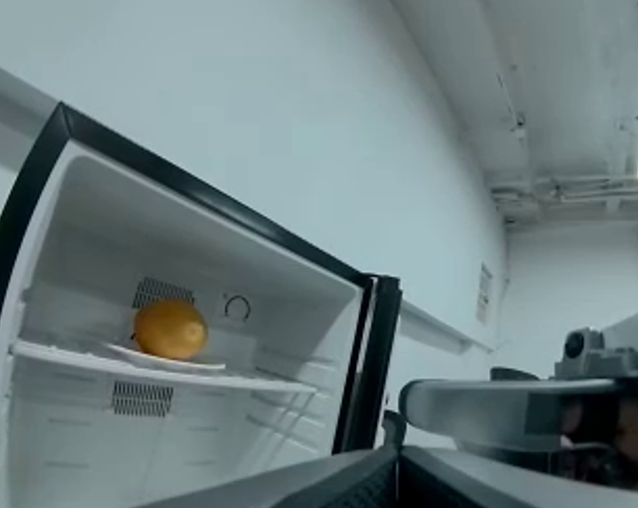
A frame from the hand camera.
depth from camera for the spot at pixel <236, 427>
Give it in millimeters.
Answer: 503 mm.
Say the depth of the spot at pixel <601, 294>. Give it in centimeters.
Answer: 175.4 cm.
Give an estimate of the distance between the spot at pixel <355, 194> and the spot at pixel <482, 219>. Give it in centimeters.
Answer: 131.4 cm.
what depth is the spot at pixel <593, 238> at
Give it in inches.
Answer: 75.1 in.
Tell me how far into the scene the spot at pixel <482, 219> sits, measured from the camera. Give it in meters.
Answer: 2.001 m.
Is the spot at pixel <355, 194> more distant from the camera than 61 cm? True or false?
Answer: True.
